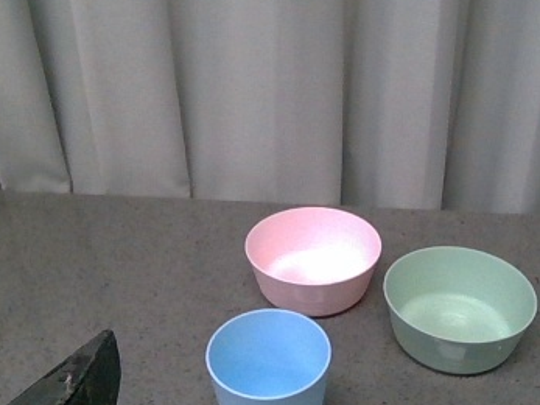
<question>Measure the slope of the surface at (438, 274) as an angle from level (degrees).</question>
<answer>68</answer>
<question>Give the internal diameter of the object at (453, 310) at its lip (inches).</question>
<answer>4</answer>
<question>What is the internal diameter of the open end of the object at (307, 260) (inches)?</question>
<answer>5</answer>
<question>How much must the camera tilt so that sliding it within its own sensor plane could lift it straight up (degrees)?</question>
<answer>30</answer>
